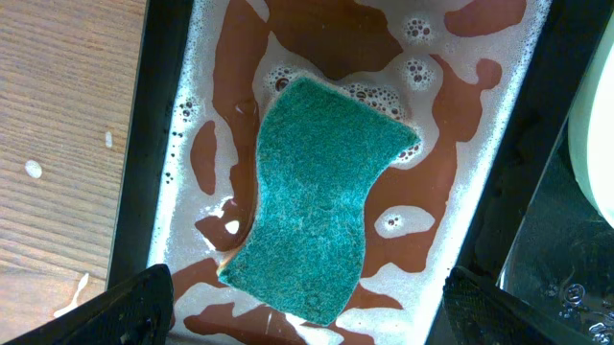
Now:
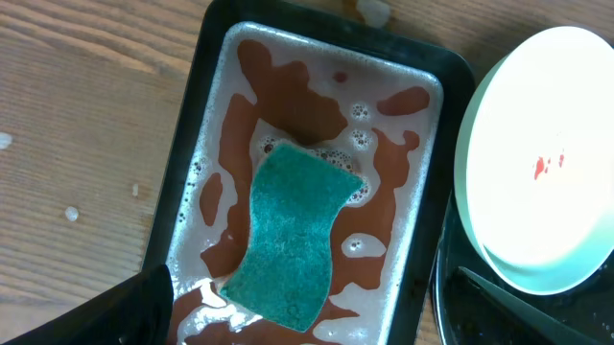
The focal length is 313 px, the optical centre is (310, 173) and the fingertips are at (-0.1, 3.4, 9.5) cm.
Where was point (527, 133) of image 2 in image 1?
out of view
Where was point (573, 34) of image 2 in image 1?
out of view
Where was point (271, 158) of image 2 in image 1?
[284, 99]
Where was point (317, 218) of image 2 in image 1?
[348, 184]
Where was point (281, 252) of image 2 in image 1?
[299, 229]
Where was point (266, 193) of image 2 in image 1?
[277, 149]
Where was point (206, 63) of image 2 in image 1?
out of view
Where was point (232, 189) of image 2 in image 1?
[232, 142]
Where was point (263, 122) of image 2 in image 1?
[275, 45]
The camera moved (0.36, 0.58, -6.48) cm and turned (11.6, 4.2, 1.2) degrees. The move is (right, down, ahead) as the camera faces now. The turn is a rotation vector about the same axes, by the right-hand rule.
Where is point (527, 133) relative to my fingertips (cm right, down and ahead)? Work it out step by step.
Same point in image 1: out of view, so can't triangulate
Depth ≈ 24.3 cm
Right of the camera ≈ 17.1 cm
Down from the camera ≈ -3.1 cm
Offset = (right, down, depth) − fingertips = (17.1, -3.1, 24.3) − (-0.1, 3.4, 9.5) = (17.2, -6.5, 14.8) cm
Between the fingers? no
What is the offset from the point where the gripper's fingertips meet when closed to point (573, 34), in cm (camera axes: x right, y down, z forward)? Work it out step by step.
Same point in image 1: out of view, so can't triangulate
Depth ≈ 22.0 cm
Right of the camera ≈ 18.8 cm
Down from the camera ≈ -9.9 cm
Offset = (right, down, depth) − fingertips = (18.8, -9.9, 22.0) − (-0.1, 3.4, 9.5) = (18.9, -13.3, 12.5) cm
Between the fingers? no
